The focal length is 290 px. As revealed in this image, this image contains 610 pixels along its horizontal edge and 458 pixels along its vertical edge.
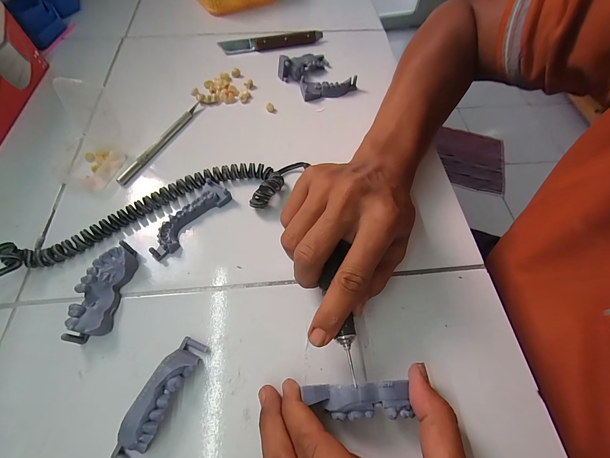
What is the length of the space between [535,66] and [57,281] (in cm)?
47.0

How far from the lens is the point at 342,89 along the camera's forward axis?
1.202 ft

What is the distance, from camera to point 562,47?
0.237 m

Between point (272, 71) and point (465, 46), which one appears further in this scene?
point (272, 71)

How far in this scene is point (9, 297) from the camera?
0.240 metres

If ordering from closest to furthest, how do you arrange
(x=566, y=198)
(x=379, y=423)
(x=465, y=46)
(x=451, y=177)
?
(x=379, y=423) → (x=566, y=198) → (x=465, y=46) → (x=451, y=177)

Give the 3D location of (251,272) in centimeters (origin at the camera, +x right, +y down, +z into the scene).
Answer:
(-4.7, 3.8, 25.4)

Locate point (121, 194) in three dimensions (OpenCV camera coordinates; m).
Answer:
(-0.187, -0.035, 0.293)

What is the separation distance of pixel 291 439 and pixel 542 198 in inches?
11.64

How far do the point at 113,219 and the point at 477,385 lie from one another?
0.334 meters

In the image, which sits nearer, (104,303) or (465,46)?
(104,303)

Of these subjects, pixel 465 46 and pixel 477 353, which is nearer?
pixel 477 353

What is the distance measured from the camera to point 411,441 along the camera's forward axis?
19.7 cm

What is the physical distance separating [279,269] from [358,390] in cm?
11.4

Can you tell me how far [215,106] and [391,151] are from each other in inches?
8.95

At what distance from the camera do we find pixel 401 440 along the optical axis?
0.197m

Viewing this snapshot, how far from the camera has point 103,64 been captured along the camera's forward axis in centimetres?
44.6

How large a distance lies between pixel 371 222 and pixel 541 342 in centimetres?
22.4

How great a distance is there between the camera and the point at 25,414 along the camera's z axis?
0.658 ft

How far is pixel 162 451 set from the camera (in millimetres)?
193

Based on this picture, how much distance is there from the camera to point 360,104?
376 mm

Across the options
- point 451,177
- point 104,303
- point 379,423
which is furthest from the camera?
point 451,177

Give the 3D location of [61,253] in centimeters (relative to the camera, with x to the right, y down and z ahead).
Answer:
(-21.0, 2.1, 24.7)
